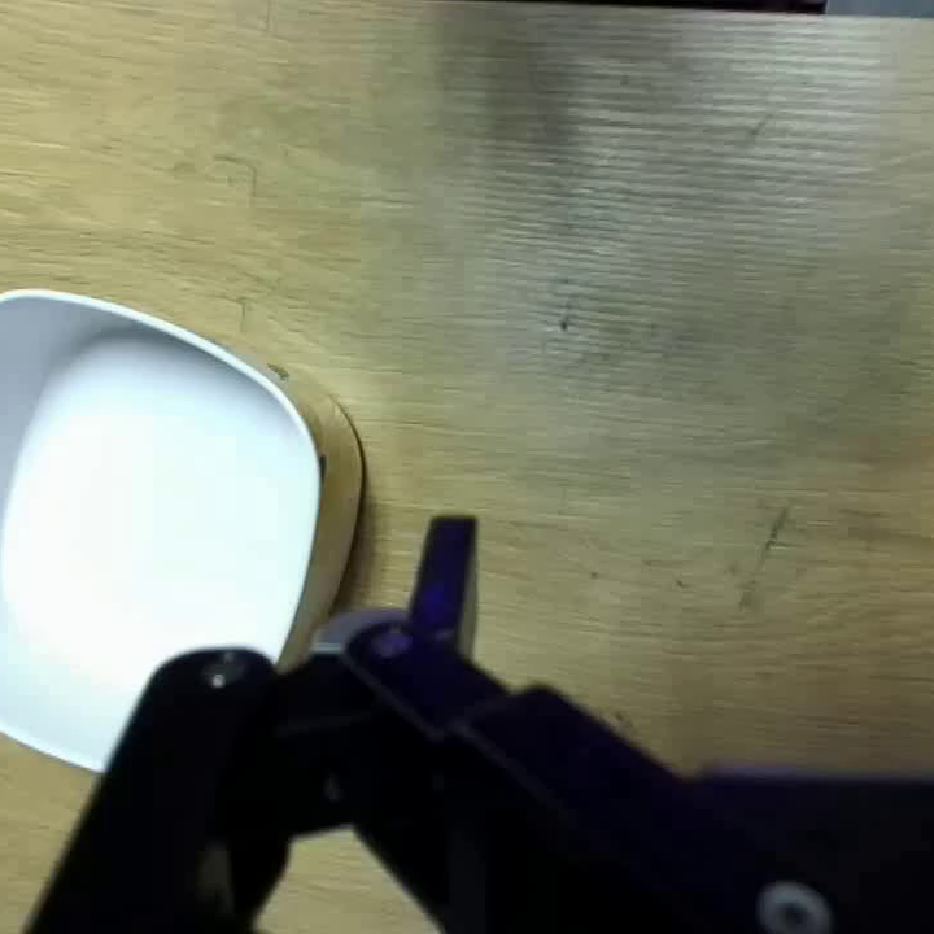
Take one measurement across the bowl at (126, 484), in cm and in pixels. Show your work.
True span ≈ 17.9 cm
Edge pixels: (25, 743), (191, 334)
Span in pixels = sqrt((191 - 25)^2 + (743 - 334)^2) = 441 px
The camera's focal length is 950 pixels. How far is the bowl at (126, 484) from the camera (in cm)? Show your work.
Depth = focal length * true span / span in pixels = 950 * 17.9 / 441 = 38.6 cm
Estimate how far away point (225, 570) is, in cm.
41.9
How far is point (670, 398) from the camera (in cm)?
38.6
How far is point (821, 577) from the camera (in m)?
0.378
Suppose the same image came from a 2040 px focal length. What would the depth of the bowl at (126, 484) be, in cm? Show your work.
Depth = focal length * true span / span in pixels = 2040 * 17.9 / 441 = 82.8 cm
